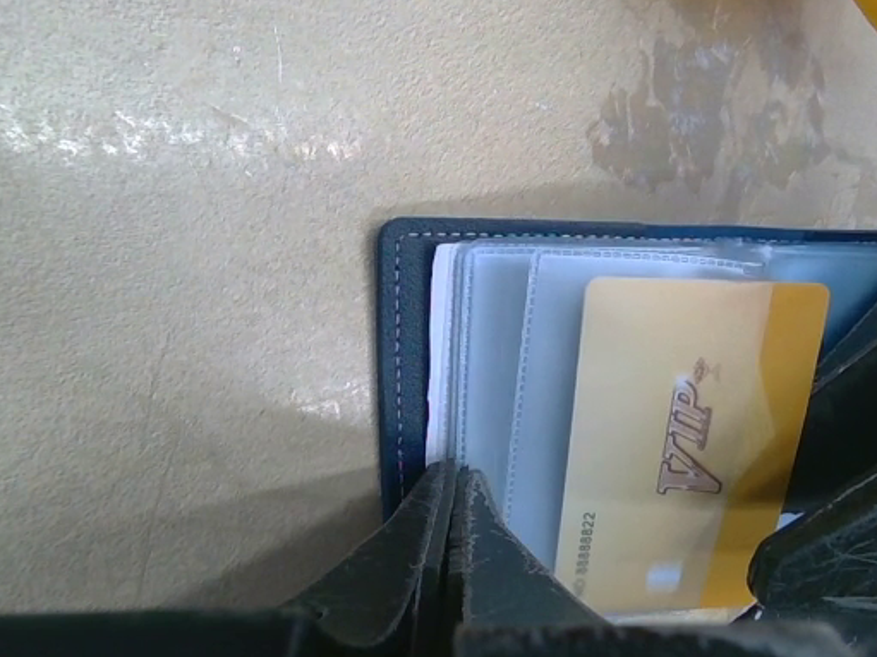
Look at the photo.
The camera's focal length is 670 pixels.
The width of the card located at 695,369 is 5.3 centimetres.
The distance from the camera to the card located at 695,369 is 14.5 centimetres.
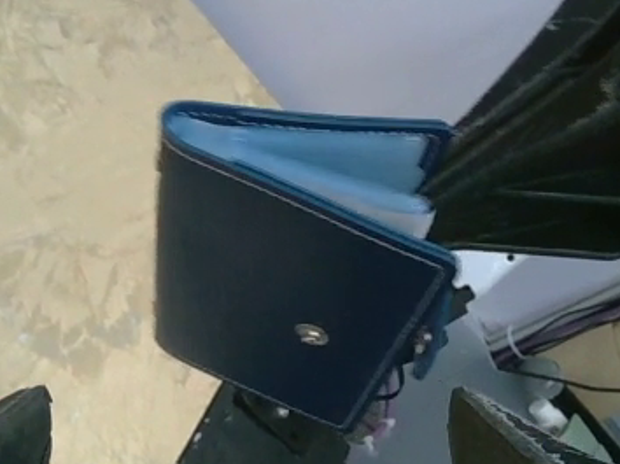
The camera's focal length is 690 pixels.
The width of the card holder located at 302,279 is 7.7 centimetres.
The distance from the camera to the card holder located at 302,279 is 17.9 centimetres.
